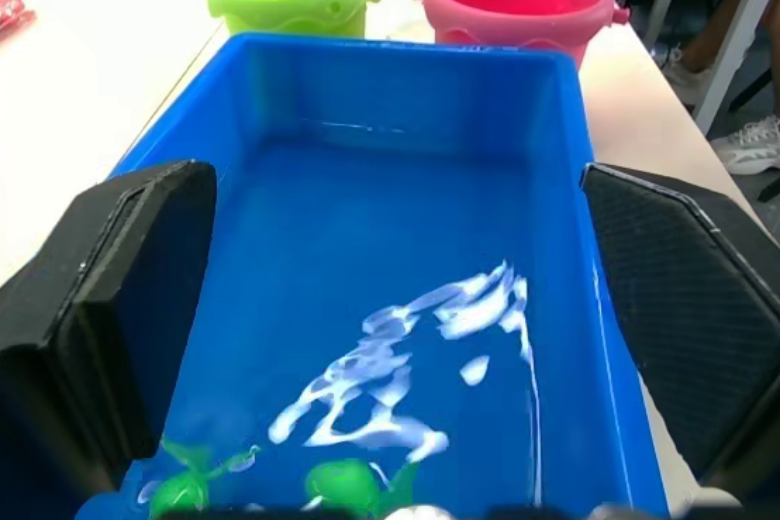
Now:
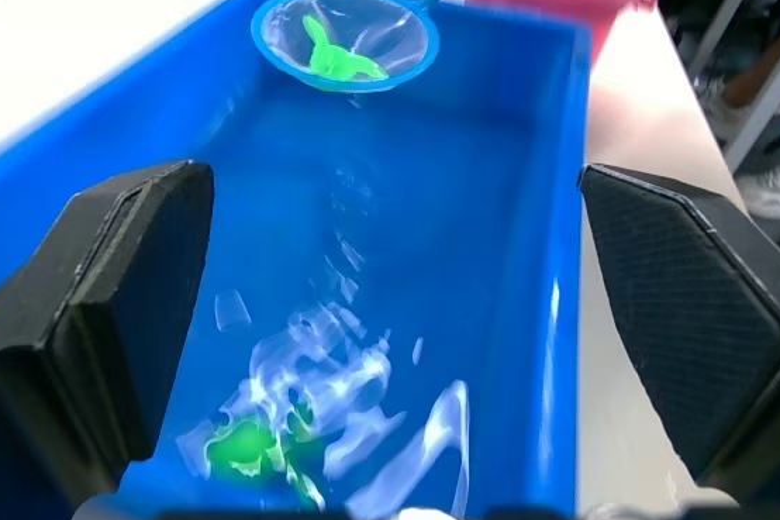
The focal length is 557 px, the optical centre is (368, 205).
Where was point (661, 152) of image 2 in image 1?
[653, 156]
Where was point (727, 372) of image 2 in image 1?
on the gripper
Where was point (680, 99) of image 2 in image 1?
[660, 95]
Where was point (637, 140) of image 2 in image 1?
[627, 146]
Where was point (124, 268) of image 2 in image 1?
on the gripper
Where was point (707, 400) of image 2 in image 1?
on the gripper
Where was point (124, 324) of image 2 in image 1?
on the gripper
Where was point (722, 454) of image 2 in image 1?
on the gripper
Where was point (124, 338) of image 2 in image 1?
on the gripper
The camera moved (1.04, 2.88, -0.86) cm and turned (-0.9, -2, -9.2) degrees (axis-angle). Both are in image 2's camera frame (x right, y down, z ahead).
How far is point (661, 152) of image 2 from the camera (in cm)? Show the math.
Same point in image 1: (653, 156)
Lens distortion: small
Corrected for the turn = (653, 156) rotated by (0.9, 2, 9.2) degrees = (683, 195)
Shift in y = 195 - 152 = 43 px
Pixels from centre = 195 - 205 = -10 px
Depth = (focal length × move down - pixels from centre × move ahead) / shift = (557 × 2.88 - (-10) × (-0.86)) / 43 = (1604.16 - 8.6) / 43 = 1595.56 / 43 = 37.1 cm
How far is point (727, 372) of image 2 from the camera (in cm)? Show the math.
Same point in image 1: it moves with the camera, so can't triangulate
Depth by eye ≈ 6.2 cm
